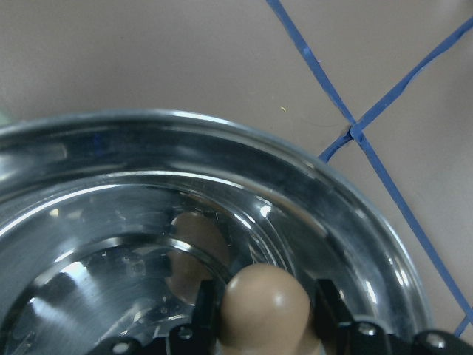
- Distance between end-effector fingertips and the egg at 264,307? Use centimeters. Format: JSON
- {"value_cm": 2.5}
